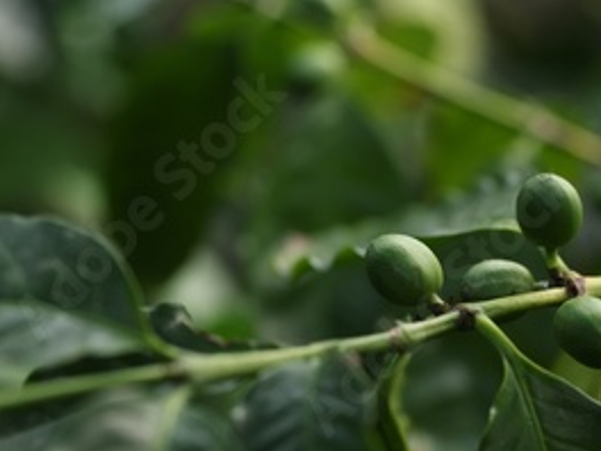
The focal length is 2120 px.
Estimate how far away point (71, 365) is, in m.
0.375
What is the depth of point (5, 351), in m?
0.369
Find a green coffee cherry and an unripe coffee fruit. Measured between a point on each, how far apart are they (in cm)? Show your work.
Green coffee cherry: at (495, 281), depth ~ 36.8 cm
Unripe coffee fruit: at (404, 269), depth ~ 36.2 cm
Gap in the image plane ~ 1.6 cm
Depth gap = 36.8 - 36.2 = 0.6 cm
Distance = sqrt(gap in the image plane**2 + depth gap**2) = sqrt(1.6**2 + 0.6**2) = 1.7 cm
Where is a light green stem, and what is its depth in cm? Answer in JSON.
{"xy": [474, 94], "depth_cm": 54.9}
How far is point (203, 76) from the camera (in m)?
0.524
